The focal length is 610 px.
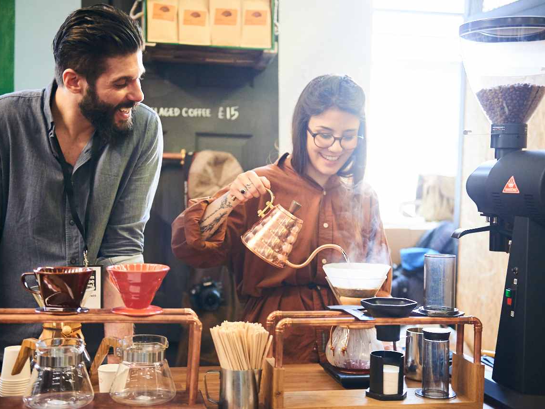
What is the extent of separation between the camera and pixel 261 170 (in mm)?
2487

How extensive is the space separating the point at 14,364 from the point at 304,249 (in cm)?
116

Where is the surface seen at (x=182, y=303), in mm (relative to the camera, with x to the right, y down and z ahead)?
(-544, 600, 3679)

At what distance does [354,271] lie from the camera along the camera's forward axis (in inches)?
68.2

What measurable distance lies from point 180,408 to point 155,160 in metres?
1.21

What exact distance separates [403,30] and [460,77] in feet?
8.16

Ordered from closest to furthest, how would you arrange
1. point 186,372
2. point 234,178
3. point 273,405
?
point 273,405, point 186,372, point 234,178

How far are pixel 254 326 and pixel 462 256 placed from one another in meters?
2.47

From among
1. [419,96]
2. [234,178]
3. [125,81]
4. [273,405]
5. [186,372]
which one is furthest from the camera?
[419,96]

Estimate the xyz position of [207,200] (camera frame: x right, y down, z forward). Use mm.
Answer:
(-227, -14, 2125)

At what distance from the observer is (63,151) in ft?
7.36

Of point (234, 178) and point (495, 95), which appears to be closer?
point (495, 95)

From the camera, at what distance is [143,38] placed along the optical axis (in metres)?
3.24

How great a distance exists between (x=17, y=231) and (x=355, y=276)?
1.25 m

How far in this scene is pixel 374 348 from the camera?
171 cm

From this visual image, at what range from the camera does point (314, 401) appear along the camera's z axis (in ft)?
4.84

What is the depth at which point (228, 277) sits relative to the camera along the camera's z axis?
362cm

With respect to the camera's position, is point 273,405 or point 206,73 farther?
point 206,73

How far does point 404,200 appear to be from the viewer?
5.98 m

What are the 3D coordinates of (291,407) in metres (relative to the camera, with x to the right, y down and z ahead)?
(0.04, 0.48, 1.43)

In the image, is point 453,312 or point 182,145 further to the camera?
point 182,145

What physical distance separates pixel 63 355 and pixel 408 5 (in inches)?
211

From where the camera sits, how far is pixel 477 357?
5.08 feet
